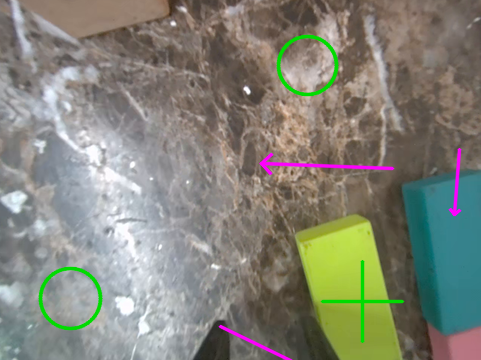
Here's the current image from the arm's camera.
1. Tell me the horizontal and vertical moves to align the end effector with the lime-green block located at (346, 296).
Right 1.3 inches / up 0.2 inches.
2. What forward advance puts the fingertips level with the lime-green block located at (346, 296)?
0.5 inches.
